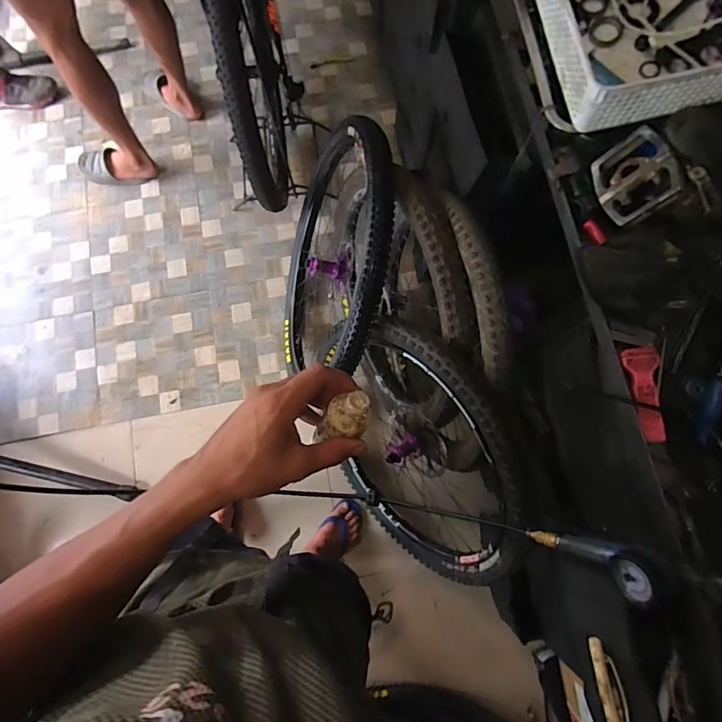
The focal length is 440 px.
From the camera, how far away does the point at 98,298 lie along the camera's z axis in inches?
59.54

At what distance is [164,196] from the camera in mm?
1581

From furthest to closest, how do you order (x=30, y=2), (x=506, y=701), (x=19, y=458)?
(x=19, y=458) → (x=506, y=701) → (x=30, y=2)

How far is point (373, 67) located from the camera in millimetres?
1765

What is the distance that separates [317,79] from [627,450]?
169.8cm

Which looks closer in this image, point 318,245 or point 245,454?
point 245,454

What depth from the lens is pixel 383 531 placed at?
1333 millimetres

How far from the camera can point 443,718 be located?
1144mm

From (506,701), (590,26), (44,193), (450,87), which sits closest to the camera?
(590,26)

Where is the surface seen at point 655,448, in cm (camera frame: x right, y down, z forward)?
(37.3, 11.1, 55.7)

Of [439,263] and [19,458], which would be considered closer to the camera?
[439,263]

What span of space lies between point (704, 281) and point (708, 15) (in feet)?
1.077

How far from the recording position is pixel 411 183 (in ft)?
2.898

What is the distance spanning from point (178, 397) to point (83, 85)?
944 mm

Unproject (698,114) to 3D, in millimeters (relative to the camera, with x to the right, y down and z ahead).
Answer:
(398, -291, 519)

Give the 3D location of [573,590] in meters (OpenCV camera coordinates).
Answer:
(0.333, 0.359, 0.689)

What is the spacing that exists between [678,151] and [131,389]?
1494mm

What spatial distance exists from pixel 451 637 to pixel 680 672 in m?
0.796

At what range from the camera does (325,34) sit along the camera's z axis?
1.706 meters

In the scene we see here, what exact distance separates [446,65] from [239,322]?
3.149 ft

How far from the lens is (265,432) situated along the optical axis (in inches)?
13.34

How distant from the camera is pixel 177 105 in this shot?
63.11 inches

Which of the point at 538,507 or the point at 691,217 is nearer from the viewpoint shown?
the point at 691,217
